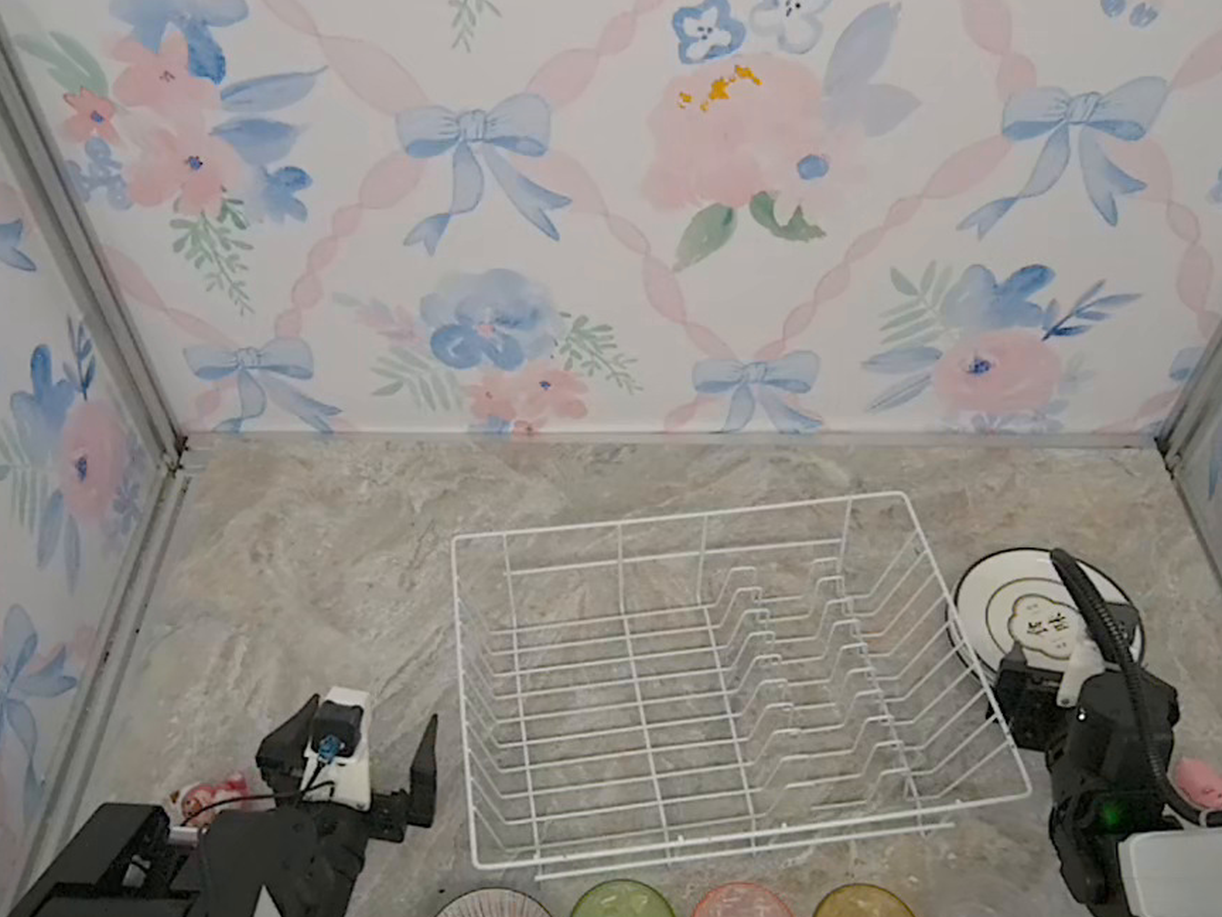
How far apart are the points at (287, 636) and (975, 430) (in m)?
0.822
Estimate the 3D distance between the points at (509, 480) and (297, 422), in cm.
27.0
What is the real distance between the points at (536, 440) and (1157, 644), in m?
0.699
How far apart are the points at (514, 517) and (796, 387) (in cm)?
35.9
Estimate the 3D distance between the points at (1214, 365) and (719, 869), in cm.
78.5
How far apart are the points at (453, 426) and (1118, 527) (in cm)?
75.8
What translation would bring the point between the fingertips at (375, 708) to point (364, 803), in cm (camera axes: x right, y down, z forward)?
1.1, 5.8, -8.8
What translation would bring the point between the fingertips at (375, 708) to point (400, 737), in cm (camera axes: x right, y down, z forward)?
0.1, 4.3, 10.3
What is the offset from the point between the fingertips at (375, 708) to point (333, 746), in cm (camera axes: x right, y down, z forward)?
0.2, 0.6, -14.1
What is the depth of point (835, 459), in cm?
121.6
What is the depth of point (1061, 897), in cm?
89.6
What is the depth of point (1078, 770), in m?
0.757
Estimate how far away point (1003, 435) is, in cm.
127.0
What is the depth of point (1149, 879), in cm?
68.1
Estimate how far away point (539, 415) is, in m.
1.246
